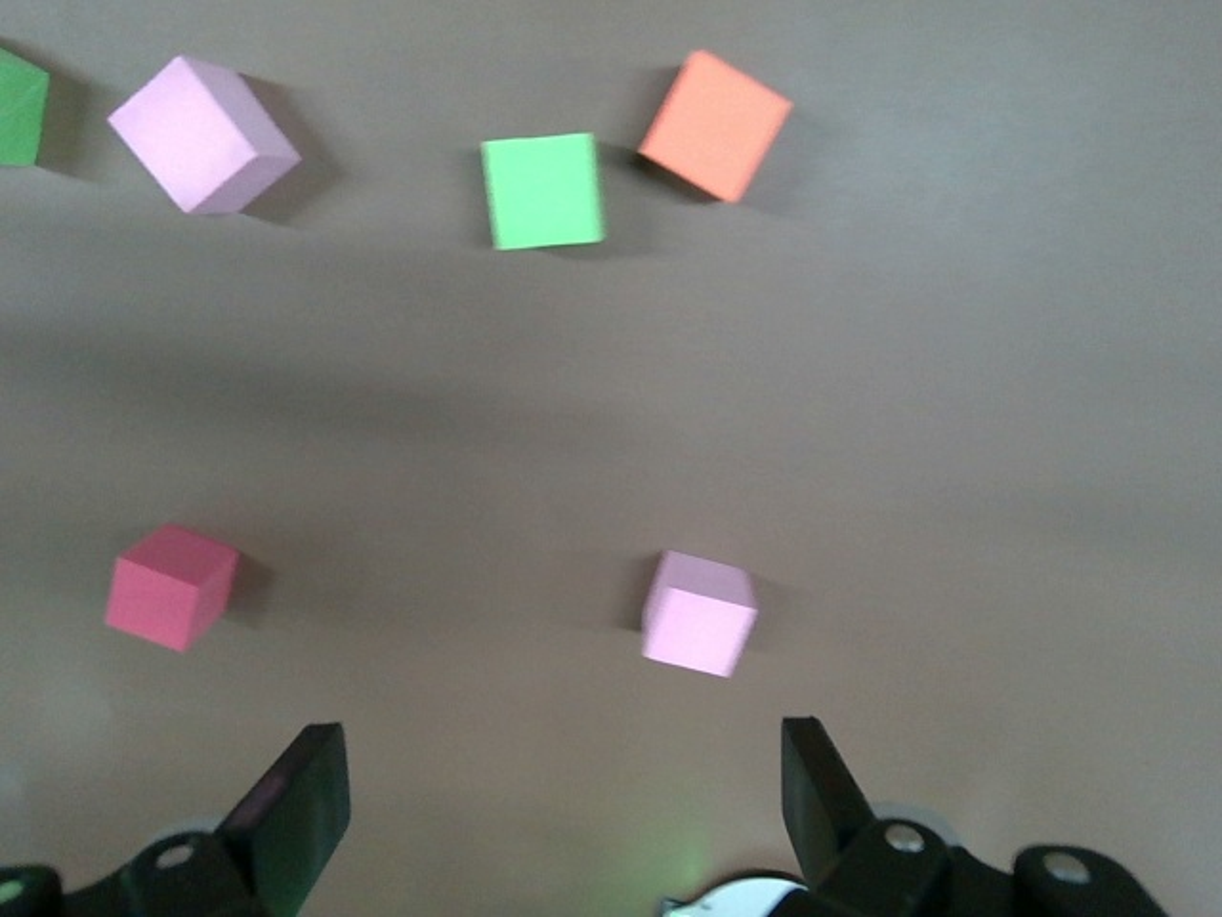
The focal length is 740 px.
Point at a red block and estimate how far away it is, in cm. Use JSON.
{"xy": [172, 585], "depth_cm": 52.4}
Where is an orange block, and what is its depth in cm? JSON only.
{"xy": [713, 125], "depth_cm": 40.4}
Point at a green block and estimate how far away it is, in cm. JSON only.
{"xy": [543, 190], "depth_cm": 41.9}
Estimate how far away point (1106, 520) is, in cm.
53.6
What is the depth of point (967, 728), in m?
0.608
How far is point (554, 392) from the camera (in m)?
0.526
